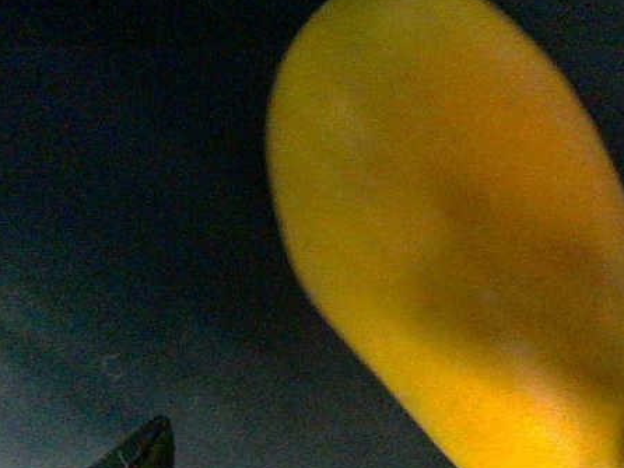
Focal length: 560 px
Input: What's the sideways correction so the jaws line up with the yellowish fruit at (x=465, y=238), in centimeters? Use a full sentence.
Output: The sideways correction needed to align the end effector with the yellowish fruit at (x=465, y=238) is 1.0 cm to the right.
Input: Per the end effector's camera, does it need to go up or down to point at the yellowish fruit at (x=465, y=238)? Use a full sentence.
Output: Pointing the TCP at the yellowish fruit at (x=465, y=238) means moving it in the image up.
